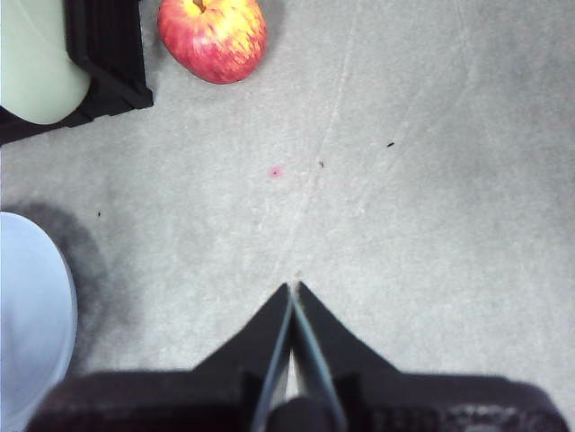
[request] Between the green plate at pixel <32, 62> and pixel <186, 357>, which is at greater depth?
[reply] Pixel <186, 357>.
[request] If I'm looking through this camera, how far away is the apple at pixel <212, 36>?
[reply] Approx. 276 mm.
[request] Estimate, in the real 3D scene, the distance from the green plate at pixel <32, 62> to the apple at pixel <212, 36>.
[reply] Approx. 111 mm.
